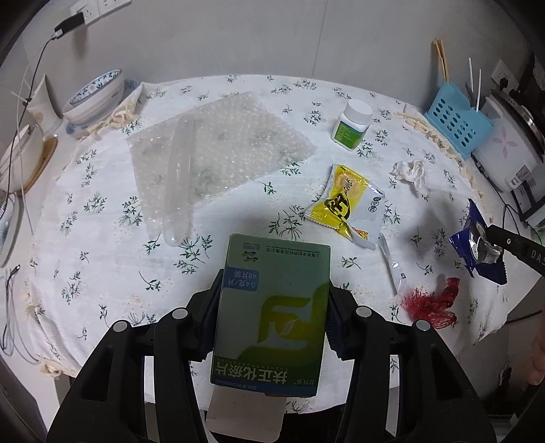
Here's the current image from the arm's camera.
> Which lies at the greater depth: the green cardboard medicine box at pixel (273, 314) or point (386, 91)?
point (386, 91)
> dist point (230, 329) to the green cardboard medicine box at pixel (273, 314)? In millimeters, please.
19
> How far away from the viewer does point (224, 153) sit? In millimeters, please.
260
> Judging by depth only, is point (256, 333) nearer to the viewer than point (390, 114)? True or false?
True.
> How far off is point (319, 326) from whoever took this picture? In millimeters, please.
80
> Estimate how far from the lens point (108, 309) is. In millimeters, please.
162
